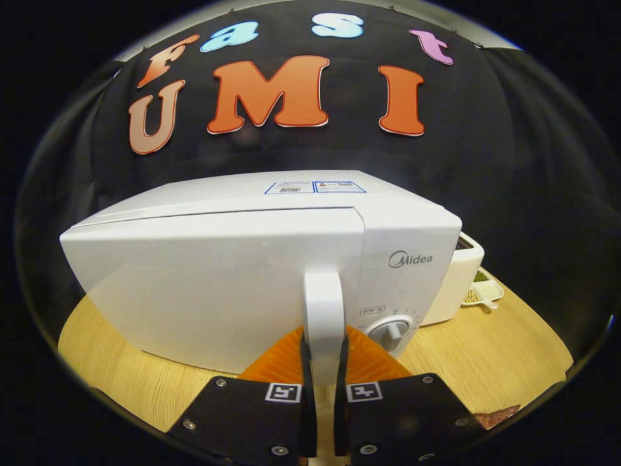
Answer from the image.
The surface at (477, 306) — depth, in mm?
296 mm

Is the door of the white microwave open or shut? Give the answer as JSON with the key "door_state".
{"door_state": "shut"}

Compared with the white vertical door handle at (323, 310), is the white box-shaped appliance at (458, 278) farther from the camera? Write 1 for yes and 0 for no.
1

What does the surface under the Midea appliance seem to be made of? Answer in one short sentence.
It seems to be made of light-coloured wood.

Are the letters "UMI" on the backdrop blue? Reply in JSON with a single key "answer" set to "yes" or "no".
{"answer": "no"}

